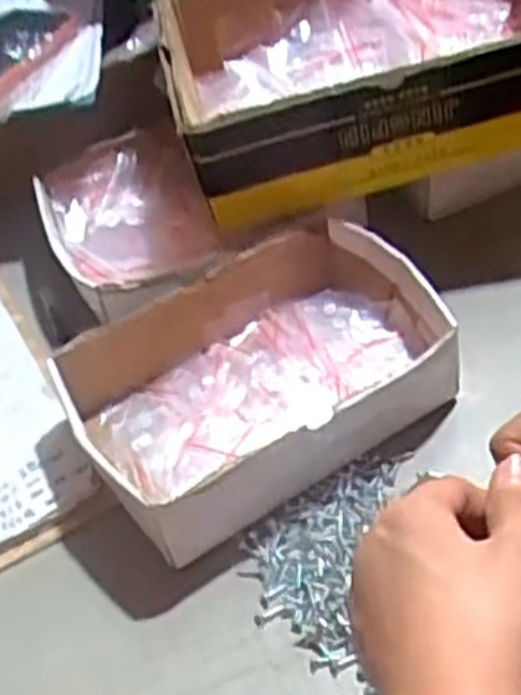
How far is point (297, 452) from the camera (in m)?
0.63
